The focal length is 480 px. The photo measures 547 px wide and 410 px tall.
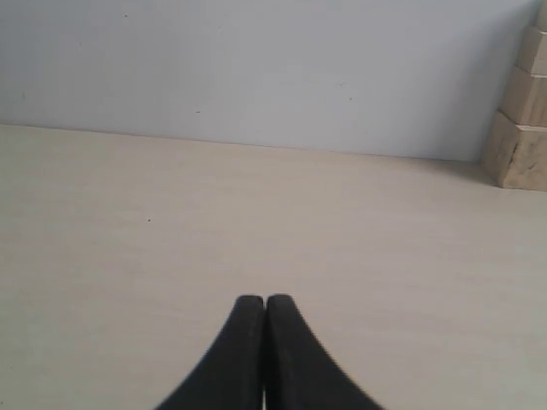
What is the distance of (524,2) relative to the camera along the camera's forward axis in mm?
579

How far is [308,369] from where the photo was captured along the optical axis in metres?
0.08

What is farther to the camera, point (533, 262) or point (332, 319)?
point (533, 262)

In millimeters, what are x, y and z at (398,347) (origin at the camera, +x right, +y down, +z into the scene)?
(95, 109, 375)

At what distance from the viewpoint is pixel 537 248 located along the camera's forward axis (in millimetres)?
511

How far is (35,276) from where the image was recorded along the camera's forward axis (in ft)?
1.35

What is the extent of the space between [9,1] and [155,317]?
47.3cm

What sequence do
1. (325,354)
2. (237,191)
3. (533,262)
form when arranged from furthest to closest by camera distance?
(237,191) > (533,262) > (325,354)

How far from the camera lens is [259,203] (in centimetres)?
54.4

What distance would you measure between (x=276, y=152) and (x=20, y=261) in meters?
0.35

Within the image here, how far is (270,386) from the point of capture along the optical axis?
0.10 metres

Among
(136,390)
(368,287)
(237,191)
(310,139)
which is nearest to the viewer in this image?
(136,390)

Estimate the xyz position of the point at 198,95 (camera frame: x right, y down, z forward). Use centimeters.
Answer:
(-10.1, -14.8, 65.1)

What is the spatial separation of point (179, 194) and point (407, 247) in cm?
25.3

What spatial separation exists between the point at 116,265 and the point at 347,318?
0.21 m

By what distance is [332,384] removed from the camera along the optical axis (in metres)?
0.08

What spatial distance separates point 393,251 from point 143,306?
245 millimetres

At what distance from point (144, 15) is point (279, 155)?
24.7 centimetres

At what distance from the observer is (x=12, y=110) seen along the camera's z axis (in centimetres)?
67.3

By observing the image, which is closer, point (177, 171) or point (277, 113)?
point (177, 171)

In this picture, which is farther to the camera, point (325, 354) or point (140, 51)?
point (140, 51)

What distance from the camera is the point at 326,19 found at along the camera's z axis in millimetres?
596

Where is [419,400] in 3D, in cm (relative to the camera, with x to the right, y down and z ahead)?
(9.9, 13.3, 33.7)
